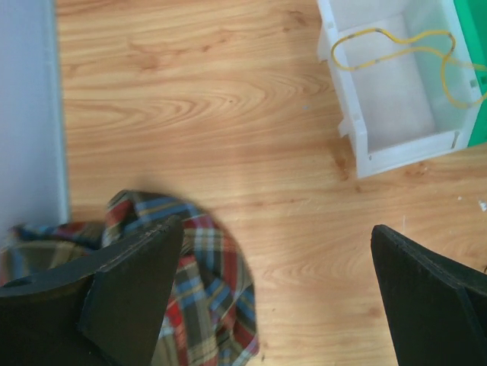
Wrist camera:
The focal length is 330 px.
If only the gripper can move, must it move right to line up with the plaid cloth seen at <208, 332>? (yes/no)

no

what move in the camera's directions, left/right, up/down and forward/back, gets the white bin seen at <405, 127> to where the plaid cloth seen at <208, 332> is? Give it in cm. Positive means left and down and forward.

[21.2, 20.5, -6.7]

